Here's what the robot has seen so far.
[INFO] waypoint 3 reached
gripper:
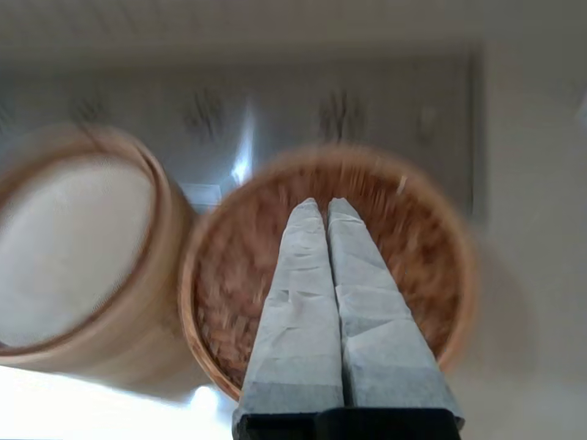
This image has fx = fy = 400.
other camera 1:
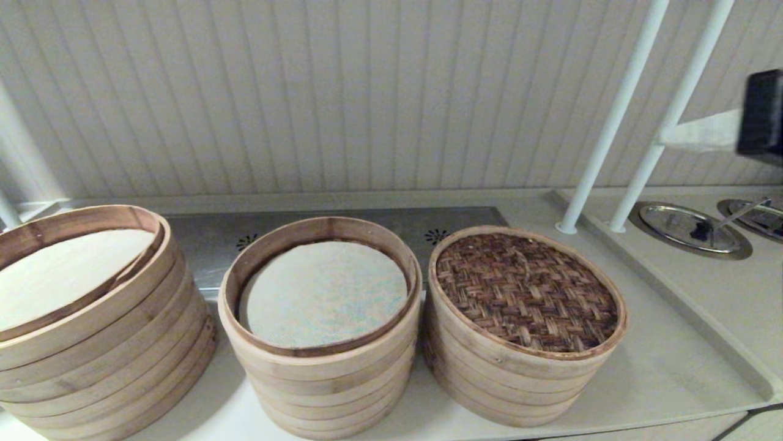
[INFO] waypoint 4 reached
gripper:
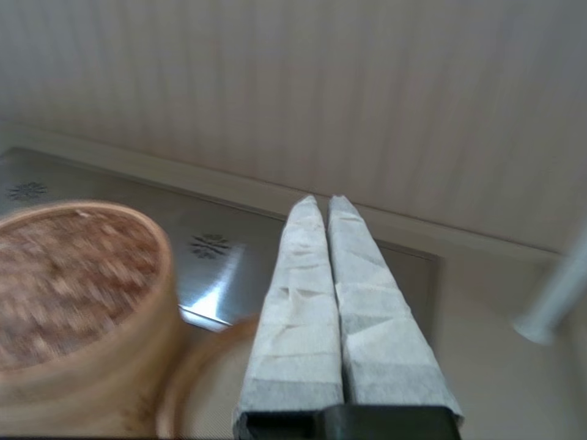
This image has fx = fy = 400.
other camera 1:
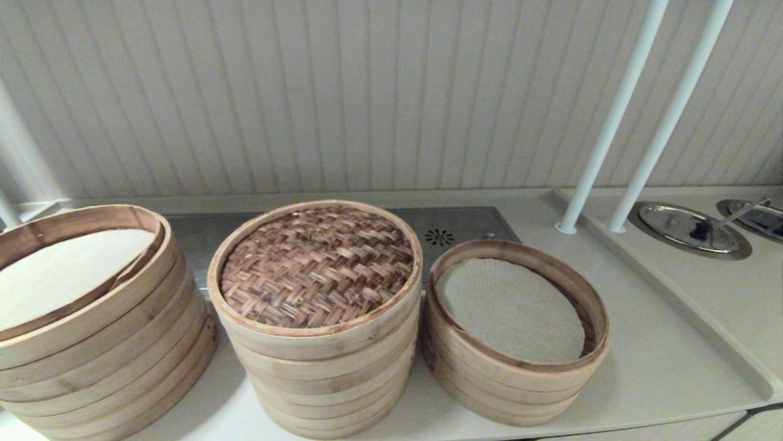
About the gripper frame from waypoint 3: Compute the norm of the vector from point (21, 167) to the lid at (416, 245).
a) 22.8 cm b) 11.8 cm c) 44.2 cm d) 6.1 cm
c)
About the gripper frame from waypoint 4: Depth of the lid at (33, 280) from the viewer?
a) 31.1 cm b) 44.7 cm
b)
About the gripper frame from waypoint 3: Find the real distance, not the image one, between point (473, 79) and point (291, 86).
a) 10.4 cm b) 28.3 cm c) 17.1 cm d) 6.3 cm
b)
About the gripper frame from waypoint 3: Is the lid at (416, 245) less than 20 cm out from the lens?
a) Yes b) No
b)
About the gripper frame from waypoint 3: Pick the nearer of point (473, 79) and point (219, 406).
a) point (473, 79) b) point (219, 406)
b)
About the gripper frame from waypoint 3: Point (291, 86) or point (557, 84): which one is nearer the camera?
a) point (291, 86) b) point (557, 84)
b)
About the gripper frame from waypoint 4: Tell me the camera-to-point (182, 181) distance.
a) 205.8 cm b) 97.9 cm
b)
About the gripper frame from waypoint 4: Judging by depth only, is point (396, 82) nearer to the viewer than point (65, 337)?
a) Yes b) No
b)
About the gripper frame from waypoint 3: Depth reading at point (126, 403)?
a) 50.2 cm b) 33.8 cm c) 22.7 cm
a)
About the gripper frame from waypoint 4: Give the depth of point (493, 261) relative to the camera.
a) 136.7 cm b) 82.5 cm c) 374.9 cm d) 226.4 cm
b)
